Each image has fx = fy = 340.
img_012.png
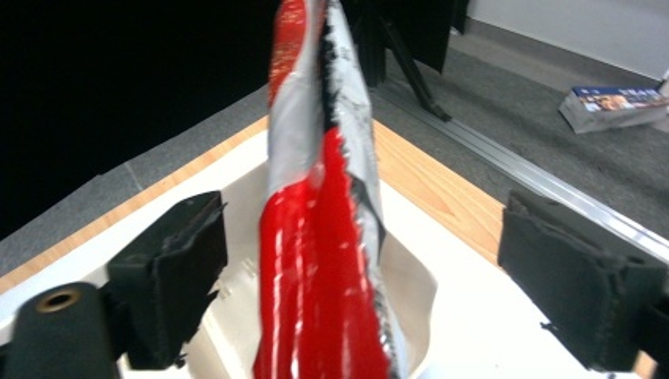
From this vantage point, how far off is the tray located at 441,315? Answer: That's 0.231 metres.
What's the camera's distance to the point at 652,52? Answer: Depth: 1.094 metres.
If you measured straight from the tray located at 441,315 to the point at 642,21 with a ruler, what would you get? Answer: 1.366 metres or so.
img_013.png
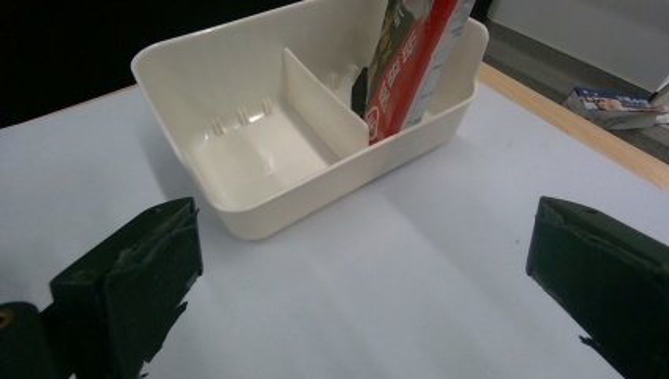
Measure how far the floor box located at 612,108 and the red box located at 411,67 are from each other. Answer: Straight line: 1.339 metres.
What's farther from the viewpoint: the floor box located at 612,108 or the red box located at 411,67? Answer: The floor box.
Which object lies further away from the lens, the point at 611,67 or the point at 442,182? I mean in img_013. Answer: The point at 611,67, I'd say.
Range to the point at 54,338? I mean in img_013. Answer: About 0.055 metres from the camera.
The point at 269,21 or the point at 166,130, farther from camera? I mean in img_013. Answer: The point at 269,21 is the more distant one.
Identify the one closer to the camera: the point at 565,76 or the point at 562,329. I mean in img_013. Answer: It looks like the point at 562,329 is nearer.
